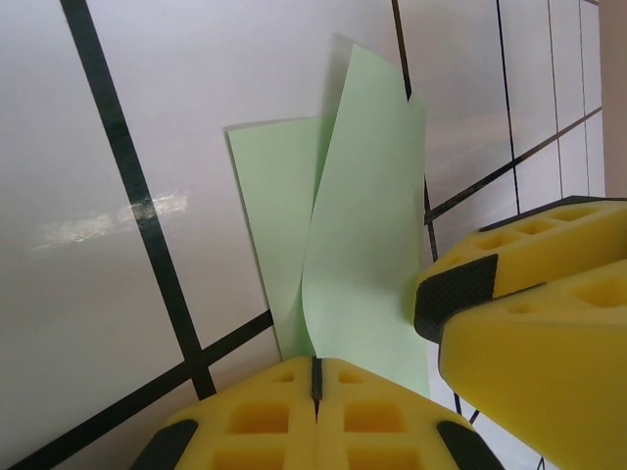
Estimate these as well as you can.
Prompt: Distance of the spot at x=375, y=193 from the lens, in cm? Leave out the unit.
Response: 12.0

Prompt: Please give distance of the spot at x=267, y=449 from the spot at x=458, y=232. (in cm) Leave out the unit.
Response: 13.0

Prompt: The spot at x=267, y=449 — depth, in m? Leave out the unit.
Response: 0.056

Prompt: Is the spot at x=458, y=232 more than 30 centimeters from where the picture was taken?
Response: No

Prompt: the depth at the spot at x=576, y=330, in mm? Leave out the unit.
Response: 62

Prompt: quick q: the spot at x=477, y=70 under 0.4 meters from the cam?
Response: Yes

